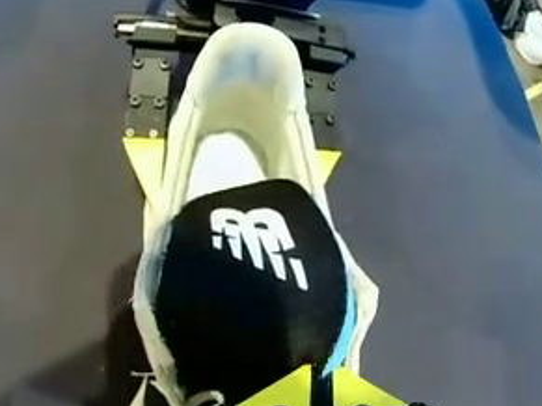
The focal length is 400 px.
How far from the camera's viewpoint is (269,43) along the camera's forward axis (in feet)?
0.470

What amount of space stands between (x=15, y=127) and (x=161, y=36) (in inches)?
5.22

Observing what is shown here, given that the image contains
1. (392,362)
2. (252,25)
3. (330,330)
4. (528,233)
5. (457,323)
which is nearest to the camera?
(330,330)

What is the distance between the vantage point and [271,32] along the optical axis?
142 millimetres

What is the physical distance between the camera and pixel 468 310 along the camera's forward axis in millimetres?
259

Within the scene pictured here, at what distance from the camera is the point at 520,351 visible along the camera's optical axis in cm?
25.8

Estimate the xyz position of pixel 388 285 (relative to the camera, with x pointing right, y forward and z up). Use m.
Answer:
(0.078, 0.251, -0.056)

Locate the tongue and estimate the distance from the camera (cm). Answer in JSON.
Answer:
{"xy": [244, 289], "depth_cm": 11.0}

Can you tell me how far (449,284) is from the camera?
0.263 metres

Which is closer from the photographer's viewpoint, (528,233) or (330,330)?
(330,330)

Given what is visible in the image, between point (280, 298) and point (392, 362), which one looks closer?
point (280, 298)

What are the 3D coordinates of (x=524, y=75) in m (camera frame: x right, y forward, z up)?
(1.311, 1.689, 0.697)

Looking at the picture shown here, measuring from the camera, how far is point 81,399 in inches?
7.30

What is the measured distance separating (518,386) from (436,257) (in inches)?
5.28

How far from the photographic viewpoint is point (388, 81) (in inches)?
12.45

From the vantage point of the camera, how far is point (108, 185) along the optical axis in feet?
0.761

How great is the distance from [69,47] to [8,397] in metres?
0.242

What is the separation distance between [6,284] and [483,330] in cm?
33.1
